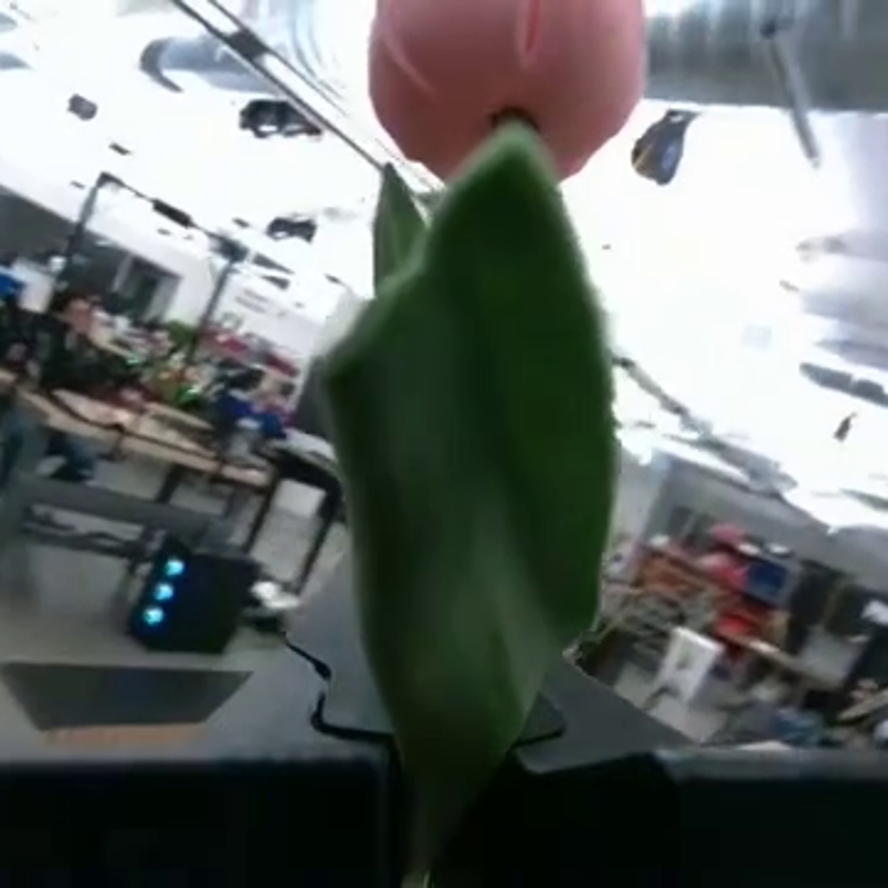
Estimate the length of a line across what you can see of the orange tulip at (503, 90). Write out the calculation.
Physical size ≈ 3.7 cm
Edges: (371, 90), (642, 90)
Size in pixels = 642 − 371 = 271 px
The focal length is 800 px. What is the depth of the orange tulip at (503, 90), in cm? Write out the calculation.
Depth = focal length × physical size ÷ size in pixels = 800 × 3.7 ÷ 271 = 10.9 cm
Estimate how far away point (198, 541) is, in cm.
355.3
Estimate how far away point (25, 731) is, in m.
2.426
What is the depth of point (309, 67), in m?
2.933
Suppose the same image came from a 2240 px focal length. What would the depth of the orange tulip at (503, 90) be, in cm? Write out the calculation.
Depth = focal length × physical size ÷ size in pixels = 2240 × 3.7 ÷ 271 = 30.6 cm
